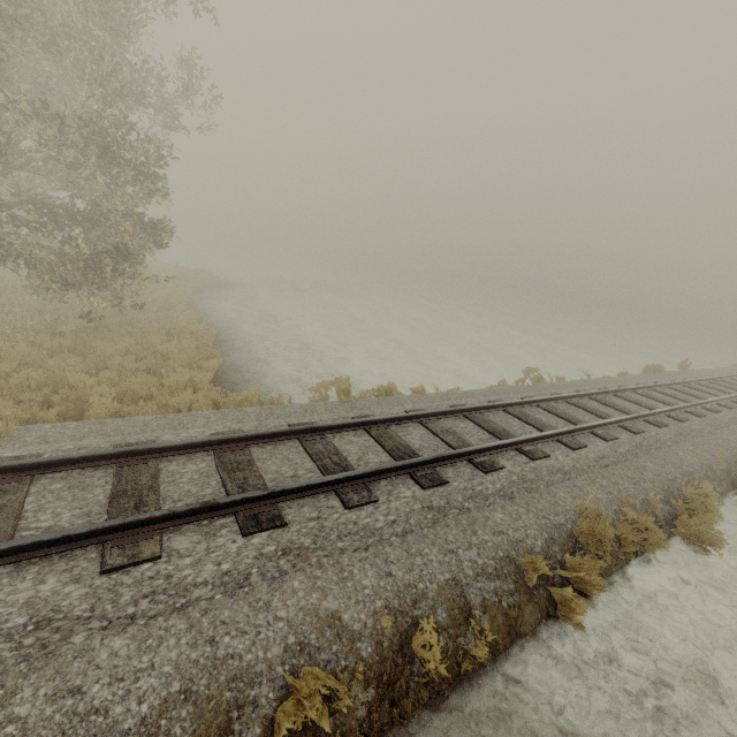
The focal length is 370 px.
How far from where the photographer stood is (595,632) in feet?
16.4

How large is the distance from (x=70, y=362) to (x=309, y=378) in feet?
20.4

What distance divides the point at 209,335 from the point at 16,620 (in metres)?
10.8

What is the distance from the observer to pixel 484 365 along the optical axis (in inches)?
718

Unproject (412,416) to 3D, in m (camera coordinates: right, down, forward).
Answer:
(0.97, 1.04, 8.02)

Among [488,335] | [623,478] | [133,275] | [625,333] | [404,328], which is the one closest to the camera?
[623,478]

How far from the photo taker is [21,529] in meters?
4.09

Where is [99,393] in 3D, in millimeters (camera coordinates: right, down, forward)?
(-5564, 512, 7625)

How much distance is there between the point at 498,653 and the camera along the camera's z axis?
14.2 ft

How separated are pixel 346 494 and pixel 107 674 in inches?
121

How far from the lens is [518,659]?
4395 mm

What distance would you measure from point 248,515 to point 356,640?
1936 mm

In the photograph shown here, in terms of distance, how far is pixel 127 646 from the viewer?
3.30 meters

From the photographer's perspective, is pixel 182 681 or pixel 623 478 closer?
pixel 182 681

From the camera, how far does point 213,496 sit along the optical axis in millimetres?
5031

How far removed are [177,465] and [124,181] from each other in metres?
9.01

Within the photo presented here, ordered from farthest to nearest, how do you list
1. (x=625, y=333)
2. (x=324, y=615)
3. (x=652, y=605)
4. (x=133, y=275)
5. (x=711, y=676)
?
1. (x=625, y=333)
2. (x=133, y=275)
3. (x=652, y=605)
4. (x=711, y=676)
5. (x=324, y=615)

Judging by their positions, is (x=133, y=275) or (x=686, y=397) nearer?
(x=133, y=275)

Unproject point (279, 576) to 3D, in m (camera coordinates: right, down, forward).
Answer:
(-1.02, 2.37, 4.20)

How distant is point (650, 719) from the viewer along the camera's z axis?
4.09m

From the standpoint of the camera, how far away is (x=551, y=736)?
3742 mm

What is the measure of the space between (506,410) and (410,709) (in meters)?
7.10

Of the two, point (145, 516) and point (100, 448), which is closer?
point (145, 516)
